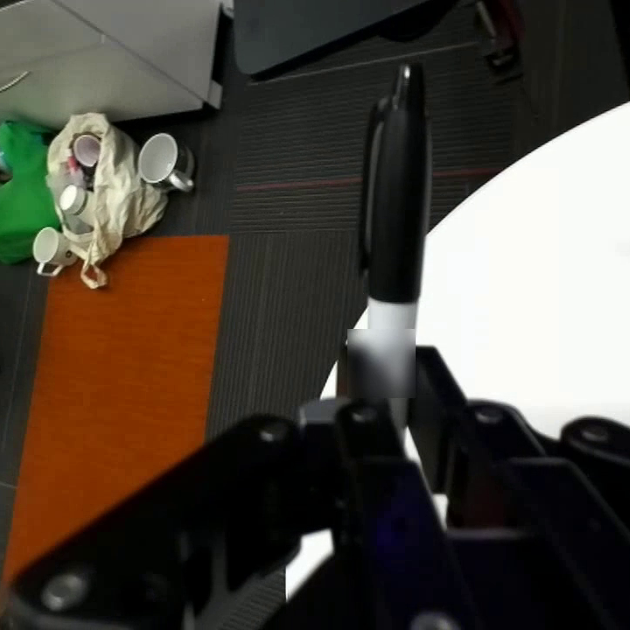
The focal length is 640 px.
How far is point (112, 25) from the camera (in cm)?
119.8
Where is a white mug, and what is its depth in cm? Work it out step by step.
Position in the image: (52, 252)
Edges: (37, 235), (62, 268)
Span in the image = √((62 - 37)² + (268 - 235)²) = 41 px
Actual span ≈ 10.3 cm
Distance from the camera = focal length × actual span / span in the image = 640 × 10.3 / 41 = 160.8 cm
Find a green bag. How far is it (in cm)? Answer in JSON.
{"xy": [14, 213], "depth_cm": 156.4}
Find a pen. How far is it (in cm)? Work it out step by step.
Position in the image: (399, 143)
Edges: (360, 243), (423, 248)
Span in the image = √((423 - 360)² + (248 - 243)²) = 63 px
Actual span ≈ 1.6 cm
Distance from the camera = focal length × actual span / span in the image = 640 × 1.6 / 63 = 16.3 cm
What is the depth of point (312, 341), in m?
1.26
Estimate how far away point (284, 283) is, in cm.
131.2
